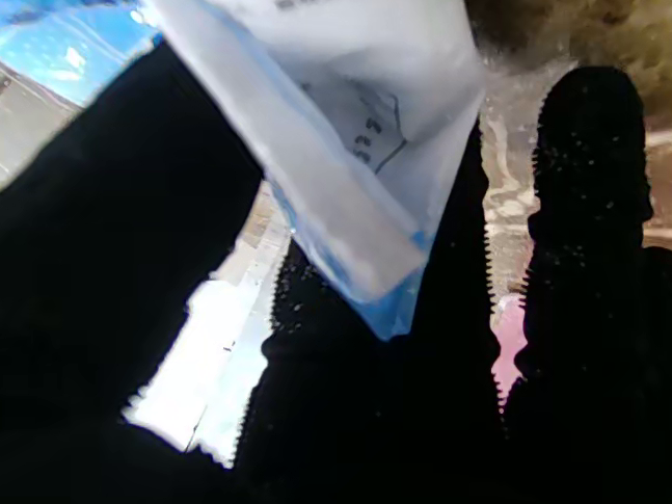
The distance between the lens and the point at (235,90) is 6.6 cm.
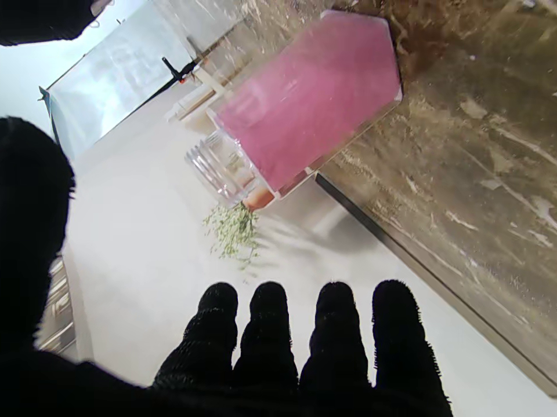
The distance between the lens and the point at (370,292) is 55.6 cm.
